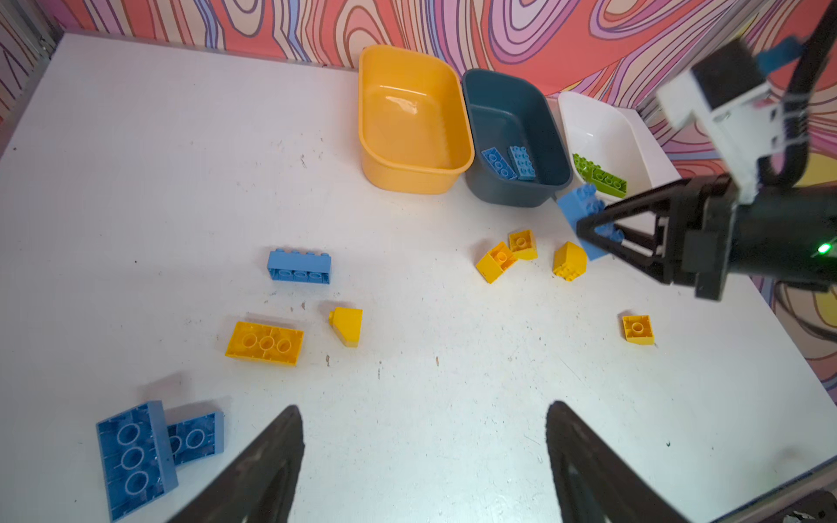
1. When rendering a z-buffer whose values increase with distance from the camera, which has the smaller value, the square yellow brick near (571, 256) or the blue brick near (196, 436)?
the blue brick
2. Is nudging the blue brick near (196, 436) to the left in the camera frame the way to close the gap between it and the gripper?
no
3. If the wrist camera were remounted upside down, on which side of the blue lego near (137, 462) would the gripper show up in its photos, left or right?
left
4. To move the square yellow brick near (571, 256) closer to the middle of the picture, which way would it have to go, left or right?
left
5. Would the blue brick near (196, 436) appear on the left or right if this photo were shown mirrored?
right
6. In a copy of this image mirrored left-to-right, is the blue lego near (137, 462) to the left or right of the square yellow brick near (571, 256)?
right
